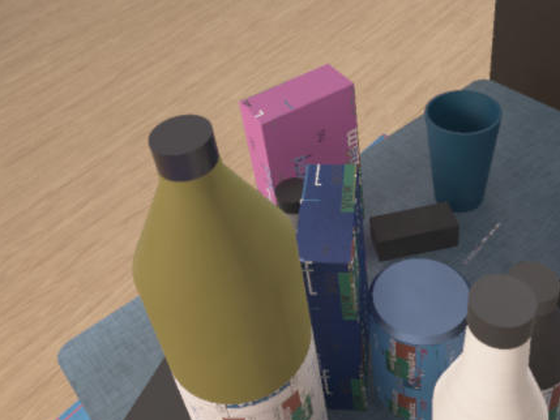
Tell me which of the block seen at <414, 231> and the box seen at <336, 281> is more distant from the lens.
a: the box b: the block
b: the block
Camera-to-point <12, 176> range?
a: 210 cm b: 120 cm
a: 210 cm
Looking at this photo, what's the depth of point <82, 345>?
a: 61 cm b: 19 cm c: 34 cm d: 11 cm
a: 61 cm
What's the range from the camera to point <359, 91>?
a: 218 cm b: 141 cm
a: 218 cm
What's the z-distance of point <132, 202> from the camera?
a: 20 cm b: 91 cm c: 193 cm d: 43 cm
c: 193 cm
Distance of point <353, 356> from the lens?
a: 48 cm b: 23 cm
a: 48 cm
